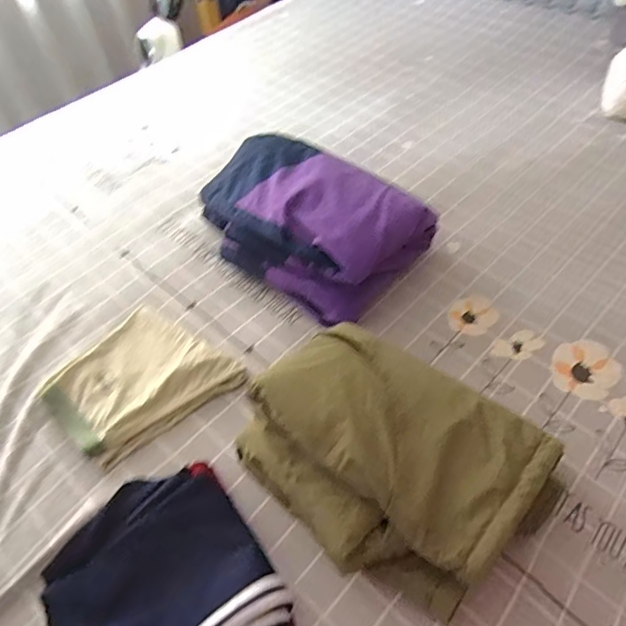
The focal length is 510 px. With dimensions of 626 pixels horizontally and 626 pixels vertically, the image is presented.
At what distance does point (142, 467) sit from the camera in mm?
707

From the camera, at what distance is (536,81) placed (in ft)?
4.256

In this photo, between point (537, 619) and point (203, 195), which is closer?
point (537, 619)

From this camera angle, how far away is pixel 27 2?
1880 millimetres

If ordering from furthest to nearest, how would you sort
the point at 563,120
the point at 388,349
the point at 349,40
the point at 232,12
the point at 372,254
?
1. the point at 232,12
2. the point at 349,40
3. the point at 563,120
4. the point at 372,254
5. the point at 388,349

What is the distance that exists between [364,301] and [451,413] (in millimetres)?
293

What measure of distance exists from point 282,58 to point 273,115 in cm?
24.4

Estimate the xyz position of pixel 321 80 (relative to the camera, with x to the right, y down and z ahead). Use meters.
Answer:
(0.024, -0.647, 1.408)

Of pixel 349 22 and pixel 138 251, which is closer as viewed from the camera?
pixel 138 251

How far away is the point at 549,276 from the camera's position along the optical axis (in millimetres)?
882

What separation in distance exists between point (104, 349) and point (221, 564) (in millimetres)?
423

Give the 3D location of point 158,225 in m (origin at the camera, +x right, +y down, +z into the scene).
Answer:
(-0.319, -0.180, 1.043)

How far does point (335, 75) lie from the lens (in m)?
1.412

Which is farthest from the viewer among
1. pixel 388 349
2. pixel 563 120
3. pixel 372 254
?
pixel 563 120

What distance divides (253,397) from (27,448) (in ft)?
1.211

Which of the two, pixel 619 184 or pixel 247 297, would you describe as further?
pixel 619 184

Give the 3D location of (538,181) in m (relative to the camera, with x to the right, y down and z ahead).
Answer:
(0.461, -0.269, 1.037)

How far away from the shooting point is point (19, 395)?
2.597 ft

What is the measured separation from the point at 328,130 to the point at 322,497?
37.71 inches

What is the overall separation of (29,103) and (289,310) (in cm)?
178.6

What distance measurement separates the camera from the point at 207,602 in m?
0.518

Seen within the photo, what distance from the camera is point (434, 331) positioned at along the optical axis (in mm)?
820

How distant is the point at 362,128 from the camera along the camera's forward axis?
4.110ft
